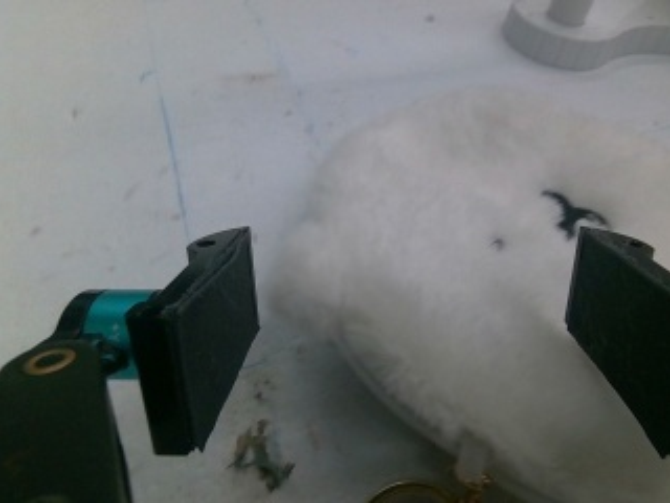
Range to the point at <428, 164>? In cm, please. 16.9
Quick one: depth of the point at <70, 170>? In cm, please. 16.9
The pouch @ <516, 315> is how far from the camera? In cm, please. 11.9
